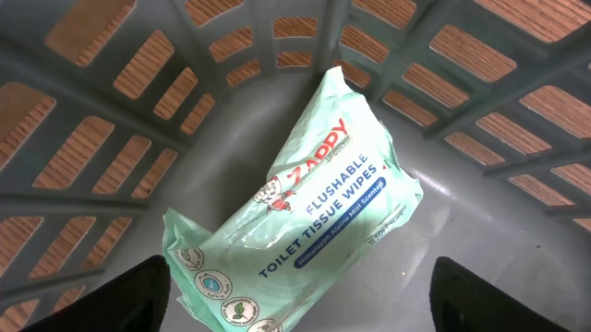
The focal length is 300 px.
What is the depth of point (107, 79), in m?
0.09
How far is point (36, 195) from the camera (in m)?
0.09
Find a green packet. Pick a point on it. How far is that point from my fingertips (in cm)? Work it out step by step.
Where the fingertips would meet: at (293, 273), depth ≈ 9.5 cm
Green packet: at (255, 271), depth ≈ 11.1 cm
Ahead = object depth - fingertip depth = 11.1 - 9.5 = 1.6 cm
Right of the fingertips ≈ -1.4 cm
Down from the fingertips ≈ 0.5 cm
Distance = √(ahead² + right² + down²) = √(1.6² + (-1.4)² + 0.5²) = 2.2 cm
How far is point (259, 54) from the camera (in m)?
0.13
